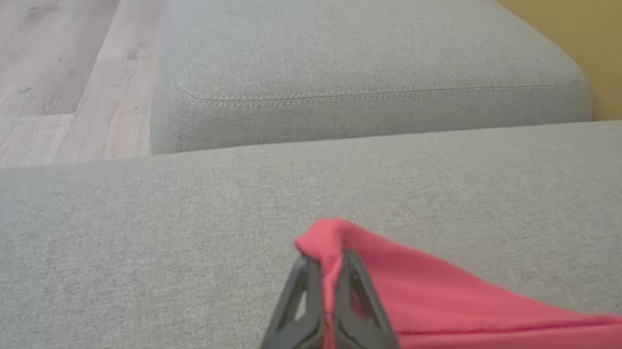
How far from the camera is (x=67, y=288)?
0.215 meters

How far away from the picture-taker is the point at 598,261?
22.7 cm

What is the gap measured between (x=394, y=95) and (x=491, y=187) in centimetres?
23.9

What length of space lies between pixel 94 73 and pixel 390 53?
1.042 meters

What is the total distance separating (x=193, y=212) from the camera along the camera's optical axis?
0.266 metres

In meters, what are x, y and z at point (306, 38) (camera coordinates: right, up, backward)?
(-0.005, 0.161, -0.542)

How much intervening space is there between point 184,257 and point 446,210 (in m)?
0.156

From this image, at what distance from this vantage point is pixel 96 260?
232 millimetres

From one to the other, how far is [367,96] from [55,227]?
34.3 cm

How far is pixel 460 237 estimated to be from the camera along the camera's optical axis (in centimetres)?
24.2

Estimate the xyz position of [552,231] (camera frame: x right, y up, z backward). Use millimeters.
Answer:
(143, -33, -248)

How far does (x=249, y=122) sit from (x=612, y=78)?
495 millimetres

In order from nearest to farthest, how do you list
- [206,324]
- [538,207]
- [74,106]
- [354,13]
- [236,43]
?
[206,324]
[538,207]
[236,43]
[354,13]
[74,106]

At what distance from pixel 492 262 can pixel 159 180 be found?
0.218 meters

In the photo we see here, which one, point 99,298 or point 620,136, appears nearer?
point 99,298

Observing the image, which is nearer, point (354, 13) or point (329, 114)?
point (329, 114)

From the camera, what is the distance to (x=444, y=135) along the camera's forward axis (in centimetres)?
37.3

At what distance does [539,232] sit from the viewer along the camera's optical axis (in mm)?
246

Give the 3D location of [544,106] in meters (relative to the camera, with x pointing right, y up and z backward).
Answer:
(0.292, 0.085, -0.542)

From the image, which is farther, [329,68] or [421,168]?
[329,68]

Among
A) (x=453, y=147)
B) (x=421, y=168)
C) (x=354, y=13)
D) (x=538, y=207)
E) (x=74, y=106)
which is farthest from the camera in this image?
(x=74, y=106)

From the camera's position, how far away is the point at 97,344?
188 mm

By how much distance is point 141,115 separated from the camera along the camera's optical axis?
3.634 feet
